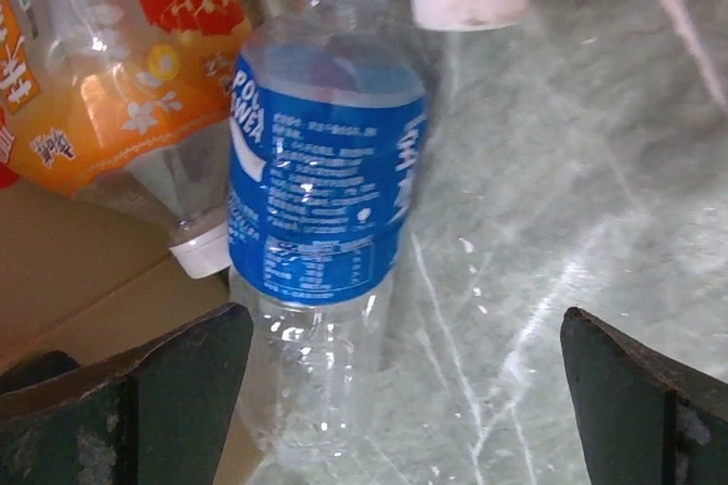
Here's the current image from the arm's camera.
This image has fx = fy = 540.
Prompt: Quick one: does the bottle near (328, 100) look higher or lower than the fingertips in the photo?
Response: higher

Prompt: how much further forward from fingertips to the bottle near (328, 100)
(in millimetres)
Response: around 42 millimetres

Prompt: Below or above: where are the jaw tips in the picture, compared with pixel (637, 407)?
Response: above

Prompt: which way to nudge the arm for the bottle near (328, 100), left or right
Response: left

